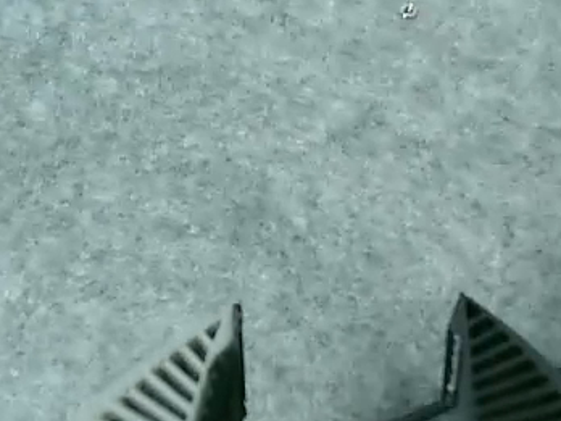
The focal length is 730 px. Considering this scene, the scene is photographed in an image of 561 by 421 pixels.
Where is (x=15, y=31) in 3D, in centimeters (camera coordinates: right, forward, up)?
(-6.7, 18.9, 4.6)

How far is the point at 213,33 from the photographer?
0.19 meters

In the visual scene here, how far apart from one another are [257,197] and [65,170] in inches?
1.85

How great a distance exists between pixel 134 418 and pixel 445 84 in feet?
0.43

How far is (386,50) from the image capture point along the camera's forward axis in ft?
0.64

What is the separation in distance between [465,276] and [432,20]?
0.07m

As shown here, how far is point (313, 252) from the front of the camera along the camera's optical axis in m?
0.18

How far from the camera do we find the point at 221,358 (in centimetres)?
11.1

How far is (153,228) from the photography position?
0.18 m

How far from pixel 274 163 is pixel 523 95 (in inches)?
2.74

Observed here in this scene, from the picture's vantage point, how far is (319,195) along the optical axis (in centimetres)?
18.2

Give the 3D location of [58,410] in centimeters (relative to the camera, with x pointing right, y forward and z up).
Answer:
(-4.9, 16.5, -4.4)

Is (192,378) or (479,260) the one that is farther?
(479,260)

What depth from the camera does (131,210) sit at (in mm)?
179

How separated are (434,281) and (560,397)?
0.08m

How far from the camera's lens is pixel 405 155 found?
0.610 feet

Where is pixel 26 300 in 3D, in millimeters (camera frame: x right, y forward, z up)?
(-58, 171, -21)

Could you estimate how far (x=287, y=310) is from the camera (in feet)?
0.57

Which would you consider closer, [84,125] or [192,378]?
[192,378]

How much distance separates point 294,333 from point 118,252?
1.80 inches
